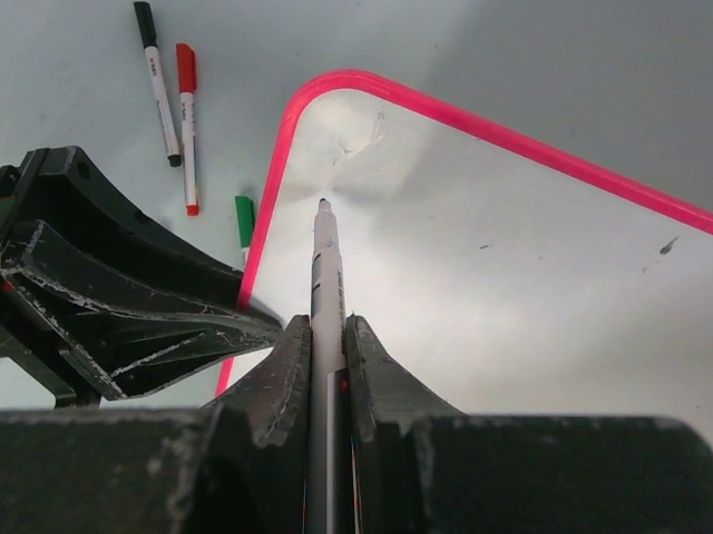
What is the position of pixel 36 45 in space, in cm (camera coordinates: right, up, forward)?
(-26.3, 18.3, 37.7)

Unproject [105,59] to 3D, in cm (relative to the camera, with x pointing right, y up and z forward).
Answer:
(-20.7, 17.1, 38.3)

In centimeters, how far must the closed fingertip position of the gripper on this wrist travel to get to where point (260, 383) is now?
6.1

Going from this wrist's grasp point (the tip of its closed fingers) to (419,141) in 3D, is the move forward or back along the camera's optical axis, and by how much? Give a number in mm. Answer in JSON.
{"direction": "forward", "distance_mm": 22}

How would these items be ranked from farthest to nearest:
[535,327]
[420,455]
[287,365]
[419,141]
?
[535,327] → [419,141] → [287,365] → [420,455]

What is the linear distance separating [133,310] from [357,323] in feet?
0.349

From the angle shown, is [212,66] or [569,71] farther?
[569,71]

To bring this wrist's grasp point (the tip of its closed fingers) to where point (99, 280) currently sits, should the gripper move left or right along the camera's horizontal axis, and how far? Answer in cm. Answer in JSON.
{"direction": "left", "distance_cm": 9.2}

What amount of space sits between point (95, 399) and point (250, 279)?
9.1 cm

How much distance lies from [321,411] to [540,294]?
5.17 inches

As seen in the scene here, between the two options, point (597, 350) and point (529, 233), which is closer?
point (529, 233)

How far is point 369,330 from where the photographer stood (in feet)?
0.422

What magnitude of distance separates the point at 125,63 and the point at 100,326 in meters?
0.280

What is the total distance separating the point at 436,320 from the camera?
222 mm

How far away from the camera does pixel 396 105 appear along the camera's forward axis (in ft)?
0.539

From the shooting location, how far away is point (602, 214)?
0.574 feet

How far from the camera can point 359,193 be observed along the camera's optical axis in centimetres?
18.7

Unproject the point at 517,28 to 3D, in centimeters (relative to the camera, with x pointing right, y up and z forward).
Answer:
(14.0, 20.9, 42.4)

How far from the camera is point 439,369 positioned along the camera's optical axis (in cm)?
24.3

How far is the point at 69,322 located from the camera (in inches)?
7.16

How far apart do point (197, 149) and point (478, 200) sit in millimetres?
279

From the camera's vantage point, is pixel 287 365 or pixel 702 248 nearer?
pixel 287 365

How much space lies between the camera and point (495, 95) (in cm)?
41.6

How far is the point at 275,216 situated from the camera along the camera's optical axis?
201mm

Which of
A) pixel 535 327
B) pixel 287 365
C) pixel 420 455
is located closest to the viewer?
pixel 420 455

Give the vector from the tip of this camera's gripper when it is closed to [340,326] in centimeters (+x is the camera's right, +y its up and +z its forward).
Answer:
(0.4, 0.2, -1.9)

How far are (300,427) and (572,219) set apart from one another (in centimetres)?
13.8
